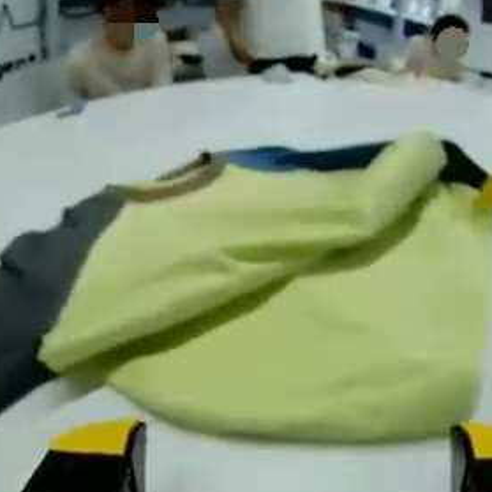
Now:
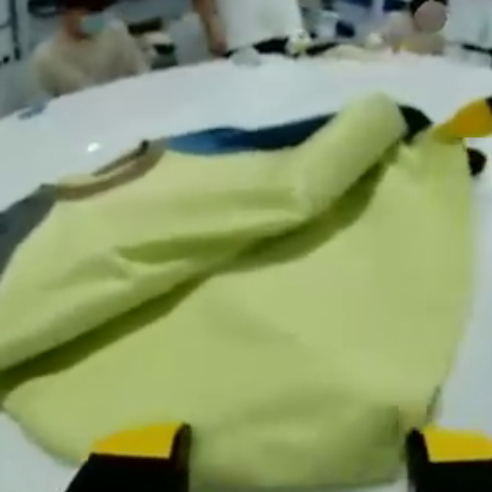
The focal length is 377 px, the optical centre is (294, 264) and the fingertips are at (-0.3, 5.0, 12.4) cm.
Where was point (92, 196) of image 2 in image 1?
[162, 201]
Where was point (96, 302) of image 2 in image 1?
[203, 292]
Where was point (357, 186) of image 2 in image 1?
[409, 209]
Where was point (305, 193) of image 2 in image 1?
[374, 213]
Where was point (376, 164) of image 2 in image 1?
[423, 190]
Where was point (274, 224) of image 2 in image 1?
[348, 238]
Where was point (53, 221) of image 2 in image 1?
[126, 220]
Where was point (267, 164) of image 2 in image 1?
[325, 185]
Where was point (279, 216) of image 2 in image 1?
[348, 231]
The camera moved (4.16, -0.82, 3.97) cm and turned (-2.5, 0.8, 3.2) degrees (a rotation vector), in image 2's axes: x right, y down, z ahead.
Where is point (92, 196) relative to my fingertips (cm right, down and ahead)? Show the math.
In image 1: (162, 201)
Lens distortion: too large to triangulate
Depth ≈ 27.6 cm
Right of the camera ≈ -16.8 cm
Down from the camera ≈ -5.6 cm
Offset = (right, down, depth) - fingertips = (-16.8, -5.6, 27.6) - (-0.3, 5.0, 12.4) = (-16.5, -10.6, 15.2) cm
Would the fingertips close on that exact spot? no
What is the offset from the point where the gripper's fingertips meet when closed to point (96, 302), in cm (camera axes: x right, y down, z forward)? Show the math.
In image 1: (203, 292)
Lens distortion: too large to triangulate
Depth ≈ 15.6 cm
Right of the camera ≈ -9.2 cm
Down from the camera ≈ 1.7 cm
Offset = (right, down, depth) - fingertips = (-9.2, 1.7, 15.6) - (-0.3, 5.0, 12.4) = (-8.9, -3.3, 3.2) cm
Would the fingertips close on that exact spot? no
